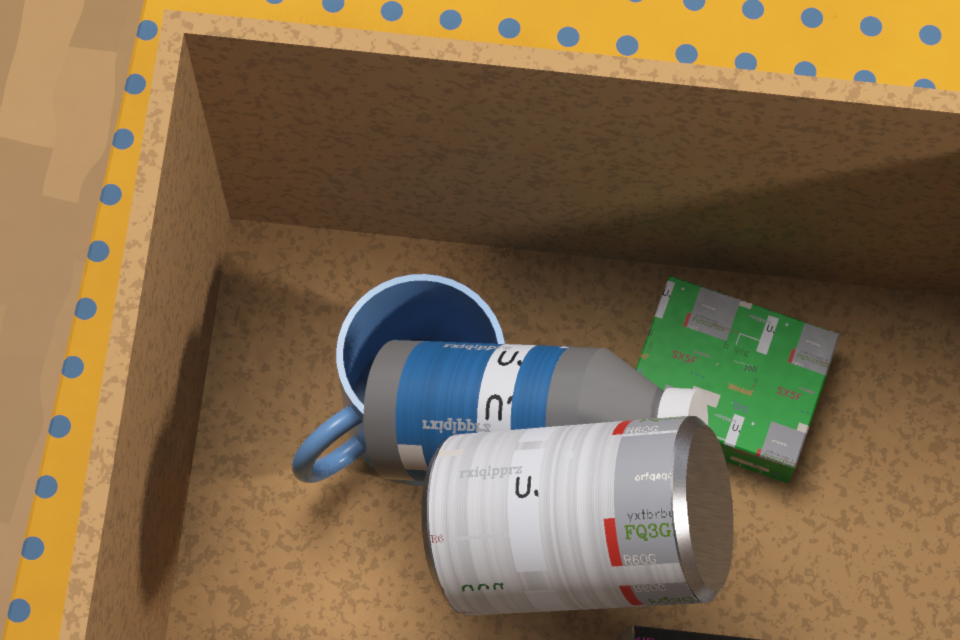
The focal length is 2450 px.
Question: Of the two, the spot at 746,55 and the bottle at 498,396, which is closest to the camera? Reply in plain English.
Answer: Of the spot at 746,55 and the bottle at 498,396, the lower depth value goes to the bottle at 498,396.

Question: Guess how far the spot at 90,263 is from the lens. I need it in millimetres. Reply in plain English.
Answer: The distance from the camera to the spot at 90,263 is 1230 millimetres.

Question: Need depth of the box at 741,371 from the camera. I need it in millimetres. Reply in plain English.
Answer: Looking through the camera, the box at 741,371 is about 1181 millimetres away.

